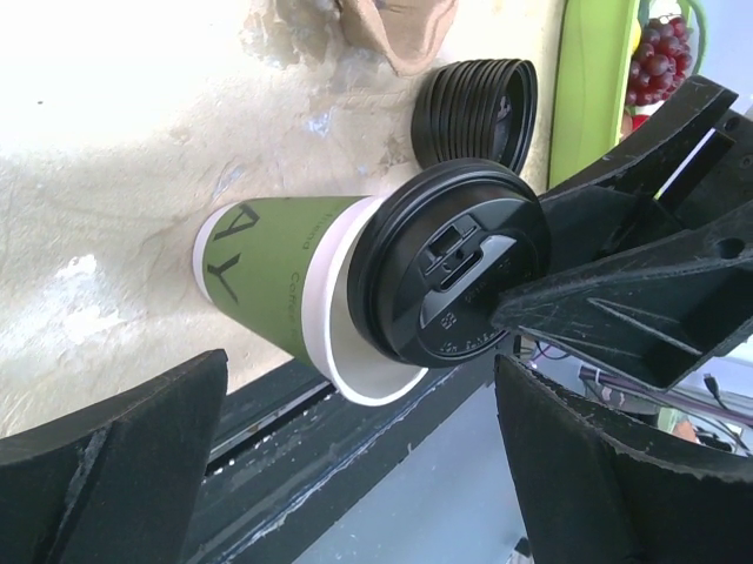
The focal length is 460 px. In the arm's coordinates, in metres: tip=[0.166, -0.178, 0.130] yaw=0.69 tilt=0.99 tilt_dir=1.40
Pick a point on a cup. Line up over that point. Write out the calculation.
Cup: pixel (273, 257)
Where the gripper would land: (311, 343)
Error right in the image ≈ 0.004 m
Error up in the image ≈ 0.027 m
Image right, in the arm's axes = (cos(yaw), sin(yaw)) = (cos(0.69), sin(0.69)) = (0.771, 0.637)
Image up, in the arm's axes = (-sin(yaw), cos(yaw)) = (-0.637, 0.771)
Move = error right × image right + error up × image up = 0.004 × (0.771, 0.637) + 0.027 × (-0.637, 0.771) = (-0.014, 0.023) m
Goal = tip + move = (0.166, -0.178) + (-0.014, 0.023) = (0.152, -0.155) m
Length of the move = √((-0.014)² + 0.023²) = 0.027 m
Lined up before the move (within 0.02 m)? 0.027 ≥ 0.02, so no
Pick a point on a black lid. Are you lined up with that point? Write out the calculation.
Black lid: pixel (461, 235)
Where the gripper would land: (311, 343)
Error right in the image ≈ 0.036 m
Error up in the image ≈ 0.039 m
Image right, in the arm's axes = (cos(yaw), sin(yaw)) = (cos(0.69), sin(0.69)) = (0.771, 0.637)
Image up, in the arm's axes = (-sin(yaw), cos(yaw)) = (-0.637, 0.771)
Move = error right × image right + error up × image up = 0.036 × (0.771, 0.637) + 0.039 × (-0.637, 0.771) = (0.003, 0.053) m
Goal = tip + move = (0.166, -0.178) + (0.003, 0.053) = (0.169, -0.125) m
Length of the move = √(0.003² + 0.053²) = 0.053 m
Lined up (within 0.02 m)? 0.053 ≥ 0.02, so no
